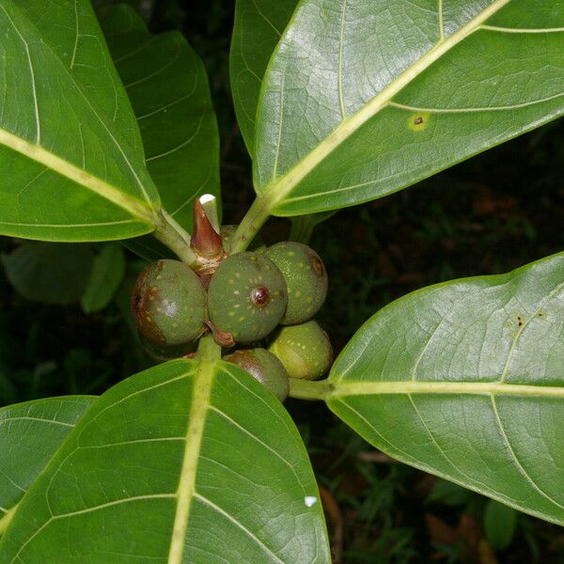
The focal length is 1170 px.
quick check: the green leaf @ (167,108) or the pointed bud closer to cam?
Answer: pointed bud
Give me the range from the camera to the speckled fig @ (246,296). Measure in centimeters. Leave out the unit.
Answer: 27.5
For this image, determine the depth of the cluster of green figs. Measure in centimeters. Leave out the unit.
Answer: 27.5
depth from camera for the spot at (121,118)
Measure in centimeters. Leave out the unit.
Answer: 30.2
How far is the spot at (164,285) from me, looking through this camera, in centimeters? Leave out the unit.
Answer: 27.7
